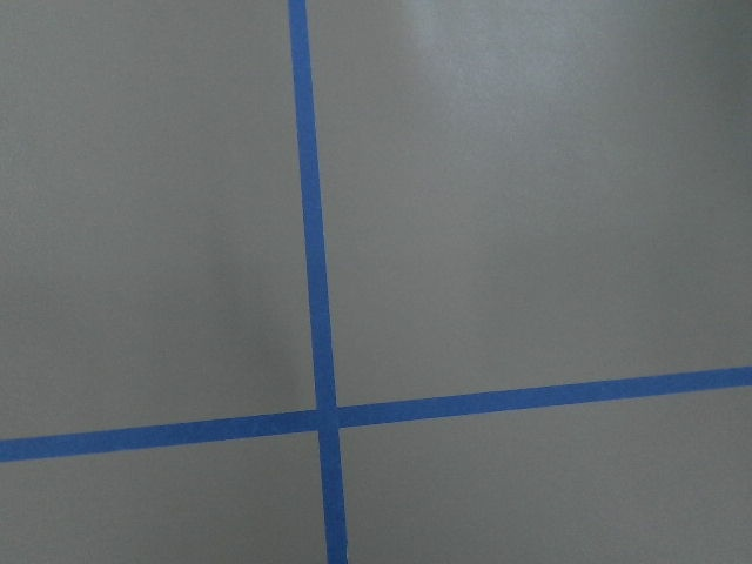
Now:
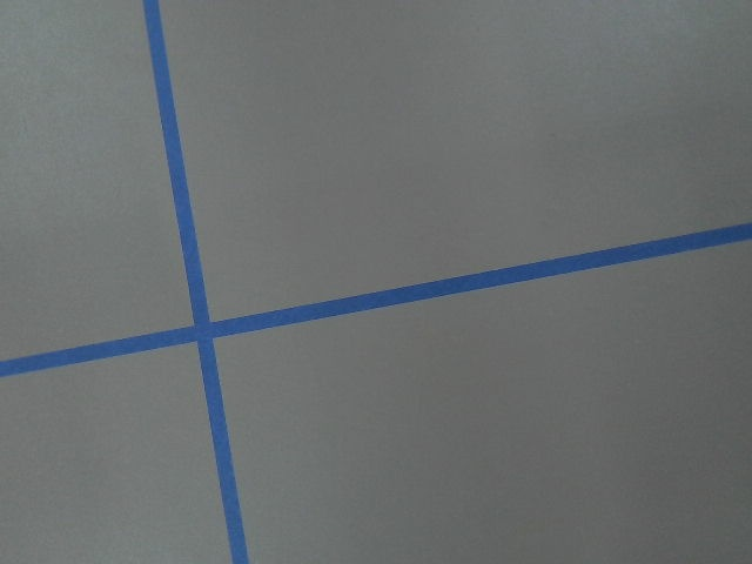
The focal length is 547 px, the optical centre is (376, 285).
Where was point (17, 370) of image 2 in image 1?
out of view
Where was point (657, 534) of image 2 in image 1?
out of view
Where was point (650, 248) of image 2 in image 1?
[80, 444]
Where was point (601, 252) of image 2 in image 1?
[13, 443]
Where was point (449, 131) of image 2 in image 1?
out of view
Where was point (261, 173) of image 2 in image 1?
out of view
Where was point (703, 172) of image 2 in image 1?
[167, 350]
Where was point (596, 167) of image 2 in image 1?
[30, 331]
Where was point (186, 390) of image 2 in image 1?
out of view
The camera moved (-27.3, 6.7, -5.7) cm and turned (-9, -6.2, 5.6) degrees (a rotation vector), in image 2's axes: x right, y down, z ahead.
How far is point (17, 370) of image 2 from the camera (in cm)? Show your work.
In image 1: out of view, so can't triangulate
Estimated depth ≈ 34.6 cm
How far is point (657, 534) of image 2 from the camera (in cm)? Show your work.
In image 1: out of view, so can't triangulate
Estimated depth ≈ 33.1 cm
